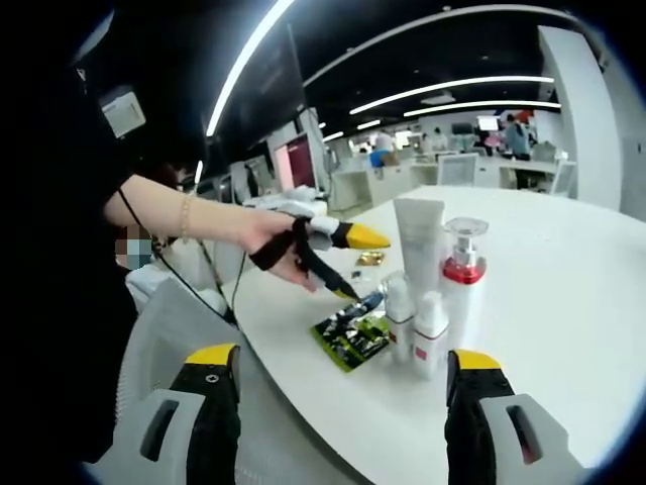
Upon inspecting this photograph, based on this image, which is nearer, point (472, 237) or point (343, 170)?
point (472, 237)

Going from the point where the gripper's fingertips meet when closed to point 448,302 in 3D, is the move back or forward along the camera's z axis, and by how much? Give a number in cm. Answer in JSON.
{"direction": "forward", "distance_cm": 4.6}

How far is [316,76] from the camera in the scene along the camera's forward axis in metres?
2.814

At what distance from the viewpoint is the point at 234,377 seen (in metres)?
0.080

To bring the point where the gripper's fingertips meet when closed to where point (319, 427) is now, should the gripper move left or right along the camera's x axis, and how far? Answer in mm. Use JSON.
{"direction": "left", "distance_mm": 28}

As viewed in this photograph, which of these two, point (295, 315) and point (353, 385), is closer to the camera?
point (353, 385)

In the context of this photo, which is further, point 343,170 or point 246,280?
point 343,170

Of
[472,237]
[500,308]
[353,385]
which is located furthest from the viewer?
[500,308]

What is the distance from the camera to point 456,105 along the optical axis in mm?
3478

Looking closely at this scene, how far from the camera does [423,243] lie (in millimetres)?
190

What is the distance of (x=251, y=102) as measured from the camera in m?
0.757

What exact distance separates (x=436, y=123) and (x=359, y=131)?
1933 mm

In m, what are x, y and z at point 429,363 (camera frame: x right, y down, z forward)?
(0.095, 0.113, 0.178)

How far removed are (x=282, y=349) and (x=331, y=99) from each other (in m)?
5.010

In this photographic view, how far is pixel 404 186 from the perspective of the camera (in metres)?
2.548

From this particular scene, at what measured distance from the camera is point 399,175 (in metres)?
2.538

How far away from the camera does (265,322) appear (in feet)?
1.218

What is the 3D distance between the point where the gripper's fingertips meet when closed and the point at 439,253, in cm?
11.3

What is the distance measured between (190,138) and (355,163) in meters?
3.036

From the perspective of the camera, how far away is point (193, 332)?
25.1 centimetres

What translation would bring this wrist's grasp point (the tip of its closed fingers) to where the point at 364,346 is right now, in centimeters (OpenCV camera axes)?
(3.0, 7.6, 14.2)

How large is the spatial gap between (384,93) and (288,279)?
504.1 centimetres

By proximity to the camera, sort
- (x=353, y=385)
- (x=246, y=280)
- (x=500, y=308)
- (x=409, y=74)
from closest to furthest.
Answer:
(x=353, y=385) < (x=500, y=308) < (x=246, y=280) < (x=409, y=74)

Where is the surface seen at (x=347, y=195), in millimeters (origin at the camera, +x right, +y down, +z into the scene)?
(219, -945, 3565)

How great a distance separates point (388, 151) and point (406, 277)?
120.32 inches

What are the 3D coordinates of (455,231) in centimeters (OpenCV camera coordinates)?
(10.3, -1.6, 16.0)

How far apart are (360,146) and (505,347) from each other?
546.2 cm
